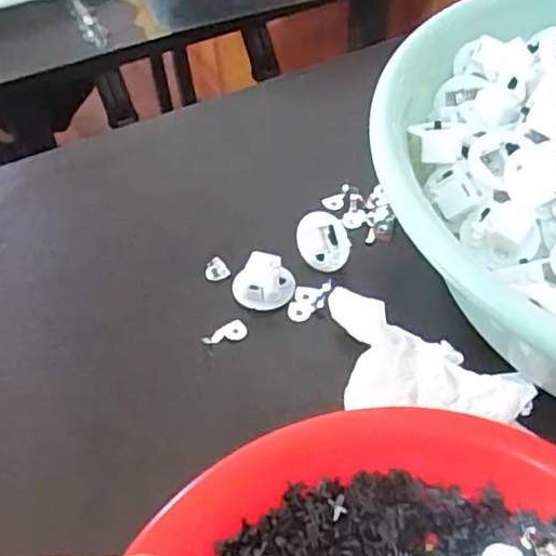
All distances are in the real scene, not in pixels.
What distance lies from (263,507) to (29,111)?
0.451m

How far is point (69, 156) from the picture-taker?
44.8 cm

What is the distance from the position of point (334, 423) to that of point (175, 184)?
205mm

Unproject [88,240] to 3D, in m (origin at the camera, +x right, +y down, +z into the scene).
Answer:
(-0.111, -0.022, 0.400)

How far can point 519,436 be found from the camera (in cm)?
27.5

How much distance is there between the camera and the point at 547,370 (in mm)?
297

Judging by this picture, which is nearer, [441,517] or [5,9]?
[441,517]

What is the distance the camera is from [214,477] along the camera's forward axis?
27.3 centimetres

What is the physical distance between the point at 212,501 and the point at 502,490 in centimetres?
11.7

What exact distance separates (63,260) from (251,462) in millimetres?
183

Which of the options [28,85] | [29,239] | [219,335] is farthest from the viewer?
[28,85]

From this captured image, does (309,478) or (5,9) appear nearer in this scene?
(309,478)

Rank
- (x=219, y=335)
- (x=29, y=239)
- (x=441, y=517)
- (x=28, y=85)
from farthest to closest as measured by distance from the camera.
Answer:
1. (x=28, y=85)
2. (x=29, y=239)
3. (x=219, y=335)
4. (x=441, y=517)

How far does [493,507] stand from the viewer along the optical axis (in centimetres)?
26.7

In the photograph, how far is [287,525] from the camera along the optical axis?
0.268m

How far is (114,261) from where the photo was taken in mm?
390

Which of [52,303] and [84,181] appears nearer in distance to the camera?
[52,303]

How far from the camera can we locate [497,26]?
37.1cm

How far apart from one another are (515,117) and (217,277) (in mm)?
178

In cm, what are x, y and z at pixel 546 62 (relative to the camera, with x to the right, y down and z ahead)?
(13.2, -10.6, 31.6)

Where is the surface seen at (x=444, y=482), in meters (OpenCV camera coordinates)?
(0.069, 0.084, 0.277)

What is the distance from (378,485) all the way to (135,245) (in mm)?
200

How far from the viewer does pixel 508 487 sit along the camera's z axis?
0.272 meters
